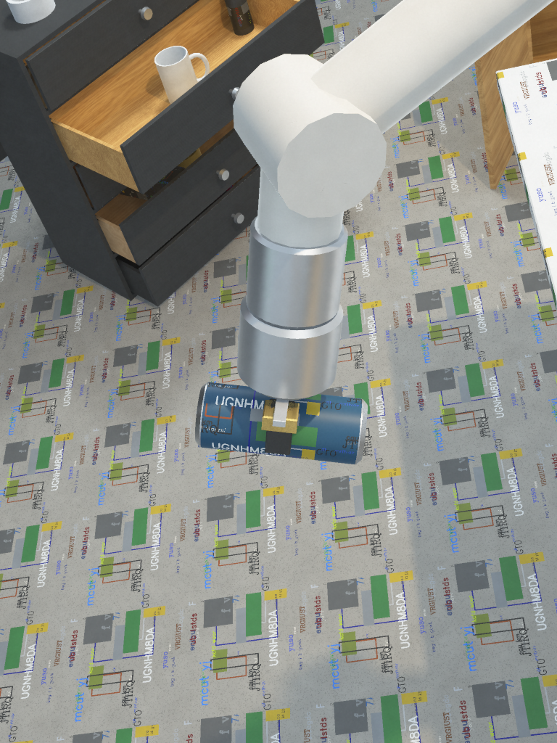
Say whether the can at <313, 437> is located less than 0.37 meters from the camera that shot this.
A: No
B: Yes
A
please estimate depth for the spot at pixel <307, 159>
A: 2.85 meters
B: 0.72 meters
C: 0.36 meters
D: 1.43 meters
B
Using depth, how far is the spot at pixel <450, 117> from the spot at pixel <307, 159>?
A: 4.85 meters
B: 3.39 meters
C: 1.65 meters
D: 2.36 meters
D
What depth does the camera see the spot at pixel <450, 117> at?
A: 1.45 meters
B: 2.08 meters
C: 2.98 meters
C
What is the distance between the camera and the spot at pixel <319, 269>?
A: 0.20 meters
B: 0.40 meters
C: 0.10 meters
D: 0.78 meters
D
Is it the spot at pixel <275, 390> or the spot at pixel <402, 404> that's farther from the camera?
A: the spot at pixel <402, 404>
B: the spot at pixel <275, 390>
A
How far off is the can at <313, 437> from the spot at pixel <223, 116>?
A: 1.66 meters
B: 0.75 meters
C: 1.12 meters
A
